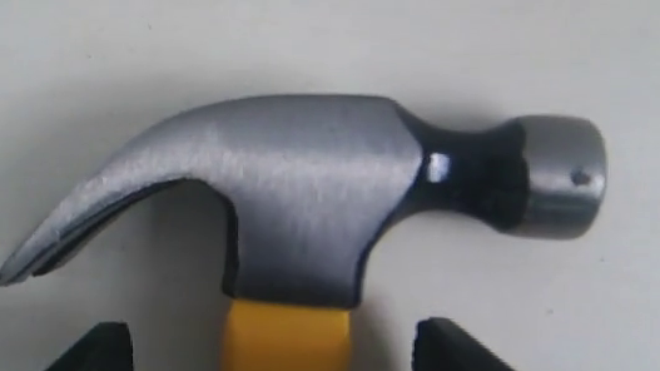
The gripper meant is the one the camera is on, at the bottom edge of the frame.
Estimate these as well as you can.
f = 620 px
In this image, is the hammer at pixel (307, 188) less than 8.1 centimeters from the tips of the fingers? Format: JSON
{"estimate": true}
